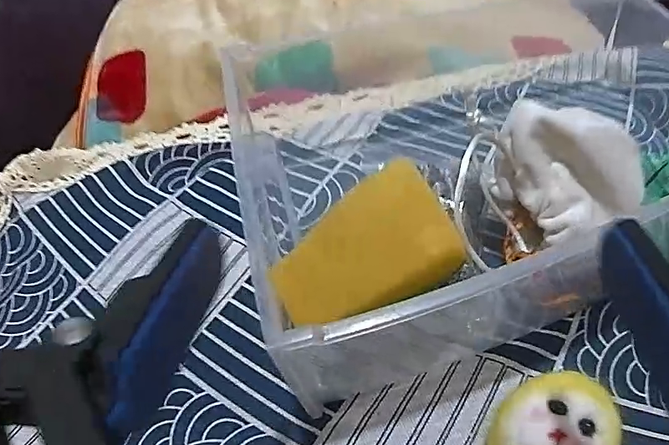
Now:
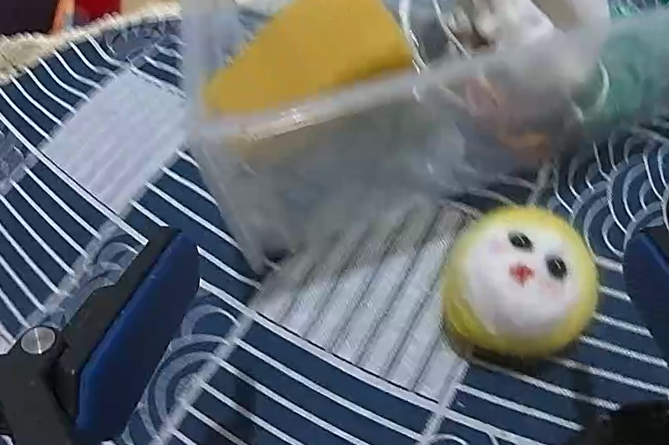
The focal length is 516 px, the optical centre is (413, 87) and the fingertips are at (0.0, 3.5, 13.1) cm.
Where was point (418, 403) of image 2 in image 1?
out of view
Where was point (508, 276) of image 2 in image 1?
[547, 439]
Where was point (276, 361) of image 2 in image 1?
out of view
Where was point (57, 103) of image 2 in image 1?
[99, 230]
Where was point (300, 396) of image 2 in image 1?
out of view
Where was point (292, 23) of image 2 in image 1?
[353, 216]
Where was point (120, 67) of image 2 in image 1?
[161, 197]
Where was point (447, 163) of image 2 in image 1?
[491, 329]
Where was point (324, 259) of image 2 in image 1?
[376, 407]
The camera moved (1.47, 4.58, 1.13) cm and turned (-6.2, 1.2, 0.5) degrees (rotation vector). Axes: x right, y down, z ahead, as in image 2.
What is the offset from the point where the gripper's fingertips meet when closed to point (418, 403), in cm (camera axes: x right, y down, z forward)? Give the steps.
In image 1: out of view, so can't triangulate
Depth by eye ~ 14.0 cm
Right of the camera ~ 0.1 cm
Down from the camera ~ 10.0 cm
Offset = (right, down, depth) - fingertips = (0.1, 10.0, 14.0) - (0.0, 3.5, 13.1) = (0.1, 6.5, 0.9) cm
Between the fingers? no
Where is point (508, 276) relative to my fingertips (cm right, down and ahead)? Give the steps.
In image 1: (547, 439)
Lens distortion: too large to triangulate
Depth by eye ~ 13.7 cm
Right of the camera ~ 2.7 cm
Down from the camera ~ 5.4 cm
Offset = (right, down, depth) - fingertips = (2.7, 5.4, 13.7) - (0.0, 3.5, 13.1) = (2.7, 1.9, 0.6) cm
Between the fingers? no
